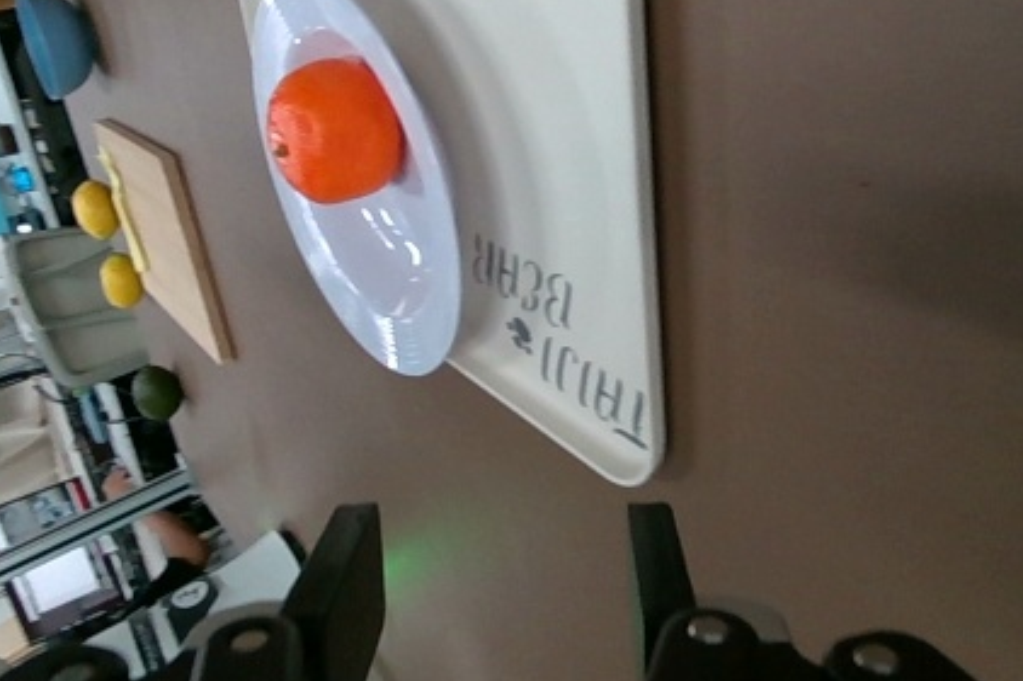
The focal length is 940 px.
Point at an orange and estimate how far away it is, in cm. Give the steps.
Pixel: (333, 129)
Endpoints: (301, 69), (364, 195)
Size in pixels = sqrt((364 - 301)**2 + (195 - 69)**2) = 141 px
Physical size ~ 7.1 cm
Depth = focal length * physical size / size in pixels = 940 * 7.1 / 141 = 47.3 cm
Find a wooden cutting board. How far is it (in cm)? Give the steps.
Pixel: (178, 279)
Endpoints: (132, 132), (201, 346)
Size in pixels = sqrt((201 - 132)**2 + (346 - 132)**2) = 225 px
Physical size ~ 25.3 cm
Depth = focal length * physical size / size in pixels = 940 * 25.3 / 225 = 105.7 cm
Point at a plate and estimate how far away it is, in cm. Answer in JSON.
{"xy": [381, 250], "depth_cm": 54.3}
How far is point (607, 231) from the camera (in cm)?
37.7
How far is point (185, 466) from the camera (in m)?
1.603
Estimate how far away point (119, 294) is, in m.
1.340
